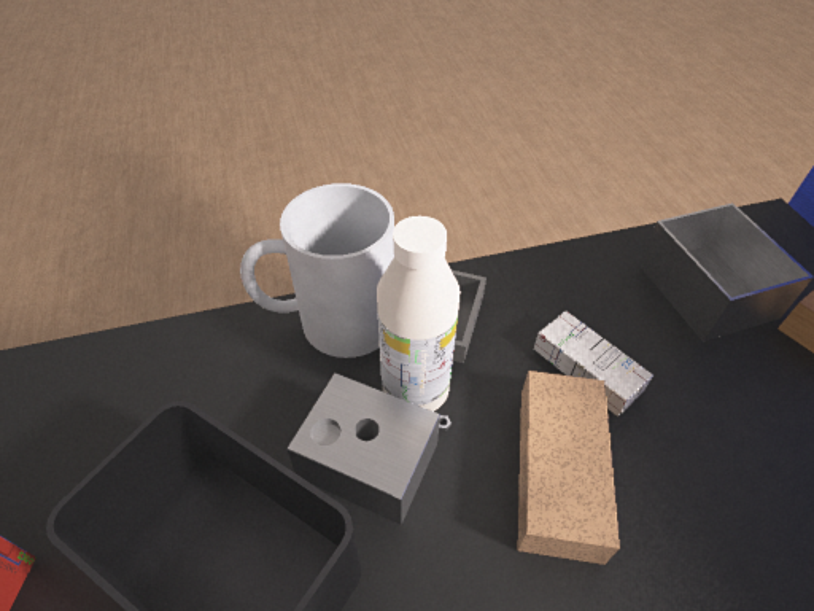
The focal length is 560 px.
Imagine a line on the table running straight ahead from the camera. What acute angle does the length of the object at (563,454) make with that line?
8°

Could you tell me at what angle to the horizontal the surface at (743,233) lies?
90°

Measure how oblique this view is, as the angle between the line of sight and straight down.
40°

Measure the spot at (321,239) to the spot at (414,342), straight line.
14 cm

